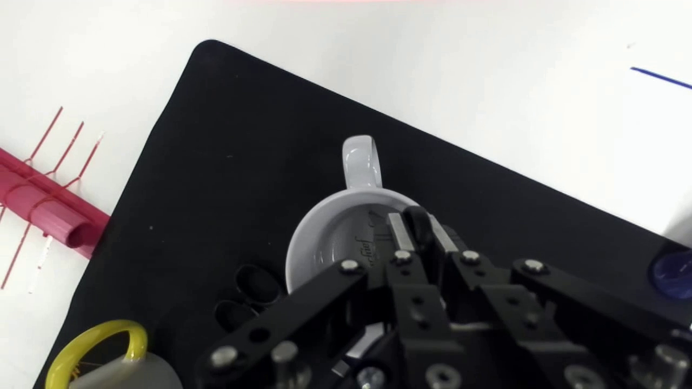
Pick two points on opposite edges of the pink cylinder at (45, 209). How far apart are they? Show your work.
True size ~ 2.6 cm
Edge pixels: (35, 225), (52, 199)
Size in pixels = sqrt((52 - 35)**2 + (225 - 199)**2) = 31 px
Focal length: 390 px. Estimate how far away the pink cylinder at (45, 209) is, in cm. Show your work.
Depth = focal length * true size / size in pixels = 390 * 2.6 / 31 = 32.7 cm
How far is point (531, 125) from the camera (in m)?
0.295
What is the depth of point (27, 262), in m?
0.369
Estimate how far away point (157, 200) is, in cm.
34.7
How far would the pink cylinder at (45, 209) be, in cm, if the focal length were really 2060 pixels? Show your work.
Depth = focal length * true size / size in pixels = 2060 * 2.6 / 31 = 172.8 cm
